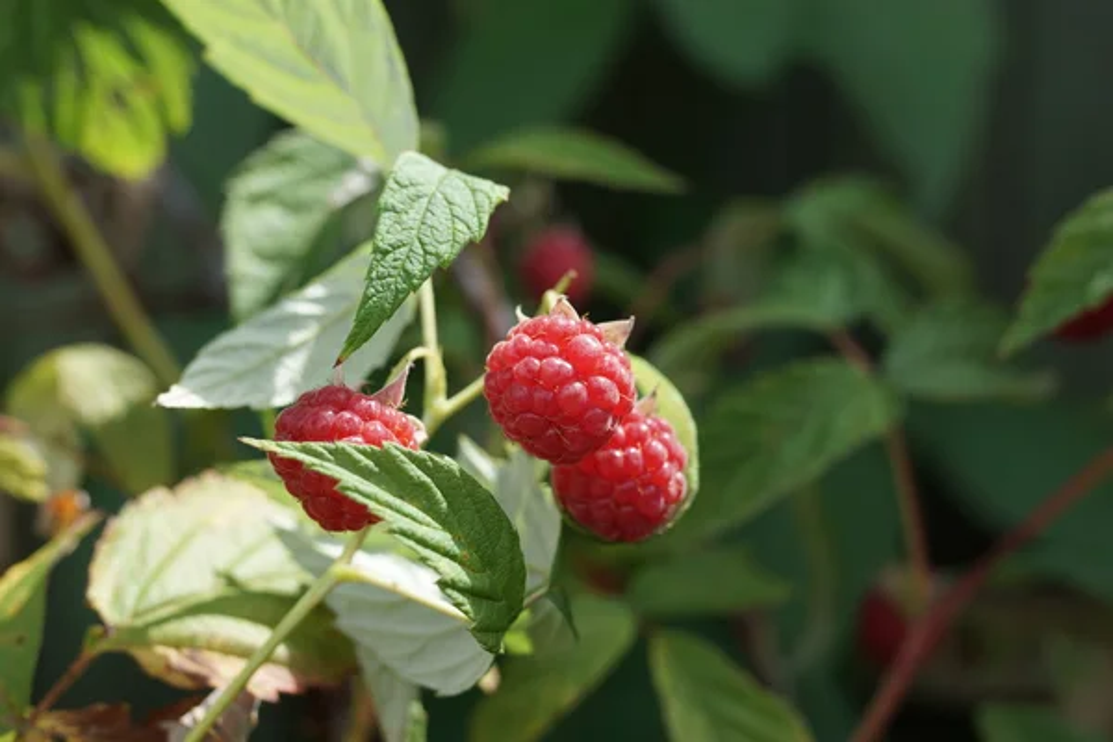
Who is nearer to the camera, the large raspberry at pixel (561, 384) or point (1082, 281)? -> The large raspberry at pixel (561, 384).
How far is it from point (307, 249) over to the green leaf at pixel (431, 522)? -> 5 inches.
depth of the green leaf at pixel (431, 522) -> 10 inches.
What distance separates the raspberry cluster at pixel (588, 423) from the camera? -> 10 inches.
Tell me how far into the scene point (307, 249) sits, measured from the camera. -> 14 inches.
How far away from the viewer does point (488, 551) sit? -> 10 inches.
